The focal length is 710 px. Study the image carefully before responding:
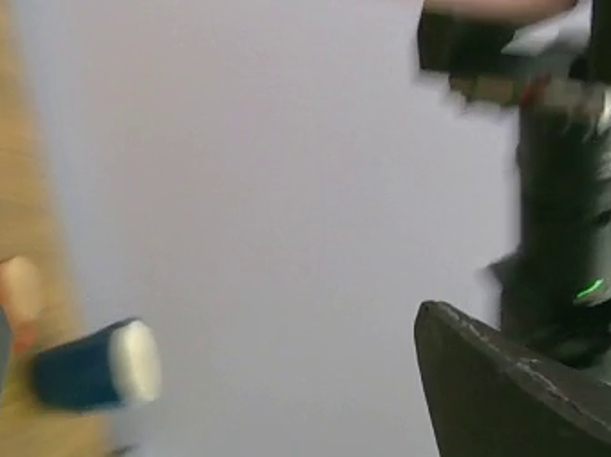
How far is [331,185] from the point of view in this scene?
2.951ft

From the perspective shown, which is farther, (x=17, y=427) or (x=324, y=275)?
(x=324, y=275)

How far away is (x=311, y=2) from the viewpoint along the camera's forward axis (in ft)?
2.967

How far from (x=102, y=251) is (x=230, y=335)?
20.3cm

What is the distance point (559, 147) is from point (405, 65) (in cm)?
57.2

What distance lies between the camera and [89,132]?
920mm

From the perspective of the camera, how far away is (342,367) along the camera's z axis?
2.937 feet

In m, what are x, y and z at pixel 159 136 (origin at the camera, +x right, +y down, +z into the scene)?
(-0.192, -0.121, 0.915)

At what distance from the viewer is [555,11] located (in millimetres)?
292

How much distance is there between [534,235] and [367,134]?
1.726 feet

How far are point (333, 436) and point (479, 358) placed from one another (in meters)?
0.815

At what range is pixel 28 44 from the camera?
0.923 m

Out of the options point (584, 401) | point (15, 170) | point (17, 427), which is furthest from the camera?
point (15, 170)

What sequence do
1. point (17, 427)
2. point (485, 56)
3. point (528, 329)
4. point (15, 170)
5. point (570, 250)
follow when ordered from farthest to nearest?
point (15, 170)
point (17, 427)
point (528, 329)
point (570, 250)
point (485, 56)

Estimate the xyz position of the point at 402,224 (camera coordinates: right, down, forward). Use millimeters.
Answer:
(117, -4, 893)

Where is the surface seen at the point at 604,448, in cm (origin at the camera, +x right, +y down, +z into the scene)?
(3.2, 2.4, 8.1)

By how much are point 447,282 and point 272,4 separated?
0.414m

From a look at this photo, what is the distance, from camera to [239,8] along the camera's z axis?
0.911m

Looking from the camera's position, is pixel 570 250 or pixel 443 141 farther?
pixel 443 141

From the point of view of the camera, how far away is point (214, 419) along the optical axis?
0.906 m

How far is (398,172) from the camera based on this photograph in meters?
0.894

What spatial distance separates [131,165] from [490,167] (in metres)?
0.453

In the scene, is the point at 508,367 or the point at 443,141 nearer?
the point at 508,367
